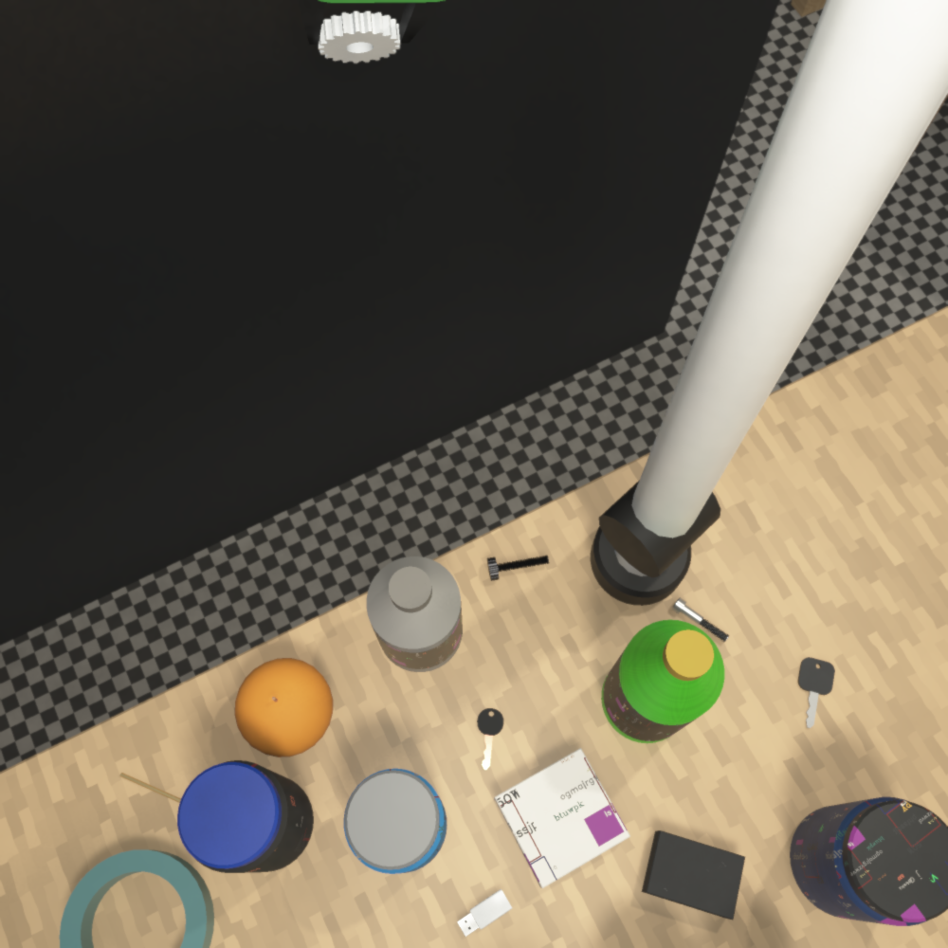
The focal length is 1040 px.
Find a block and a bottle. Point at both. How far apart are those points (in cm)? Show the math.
Block: pixel (694, 874), depth: about 76.8 cm
Bottle: pixel (415, 613), depth: about 73.8 cm
Difference across the image: about 28.2 cm
Depth difference = 76.8 - 73.8 = 3.0 cm
Total distance = sqrt(difference across the image^2 + depth difference^2) = sqrt(28.2^2 + 3.0^2) = 28.4 cm
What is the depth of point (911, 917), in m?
0.66
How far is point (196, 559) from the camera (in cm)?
155.7
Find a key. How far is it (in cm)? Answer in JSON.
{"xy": [489, 730], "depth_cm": 82.6}
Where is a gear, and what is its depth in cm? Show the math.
Position in the image: (359, 37)
Edge pixels: (320, 36), (399, 36)
Apparent size = 399 - 320 = 79 px
Real size: about 4.6 cm
Depth = focal length * real size / apparent size = 1040 * 4.6 / 79 = 60.6 cm
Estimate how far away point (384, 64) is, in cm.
85.5
